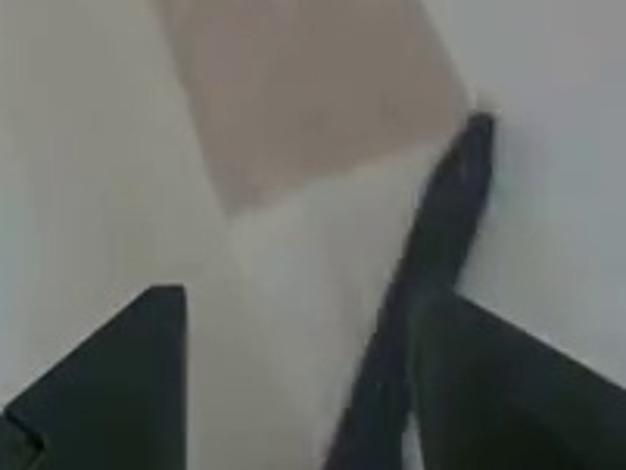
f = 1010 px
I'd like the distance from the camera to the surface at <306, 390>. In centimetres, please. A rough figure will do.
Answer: 17
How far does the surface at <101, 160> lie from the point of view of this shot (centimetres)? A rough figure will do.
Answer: 18
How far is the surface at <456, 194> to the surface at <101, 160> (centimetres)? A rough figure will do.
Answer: 6
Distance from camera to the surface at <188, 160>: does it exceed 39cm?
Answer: No
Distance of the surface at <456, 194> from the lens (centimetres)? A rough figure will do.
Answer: 17
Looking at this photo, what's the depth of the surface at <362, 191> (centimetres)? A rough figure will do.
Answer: 18
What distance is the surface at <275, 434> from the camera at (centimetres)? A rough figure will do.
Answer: 17
